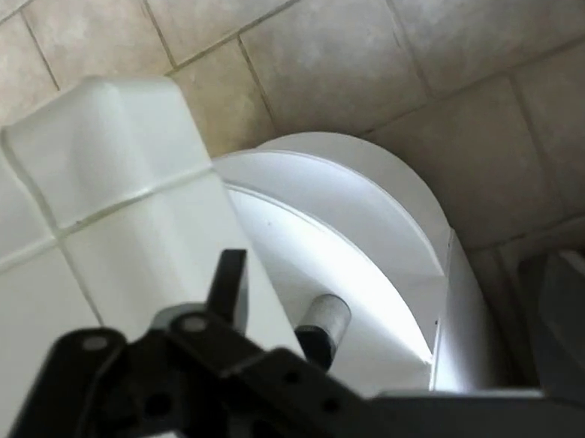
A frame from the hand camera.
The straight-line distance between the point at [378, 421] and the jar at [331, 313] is 18.2 inches.
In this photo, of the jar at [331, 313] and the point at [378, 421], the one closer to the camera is the point at [378, 421].
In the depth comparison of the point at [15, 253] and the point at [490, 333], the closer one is the point at [15, 253].
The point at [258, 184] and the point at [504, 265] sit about 22.8 inches from each other.
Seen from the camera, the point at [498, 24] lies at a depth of 40.7 inches.
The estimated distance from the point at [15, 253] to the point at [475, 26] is 39.5 inches.
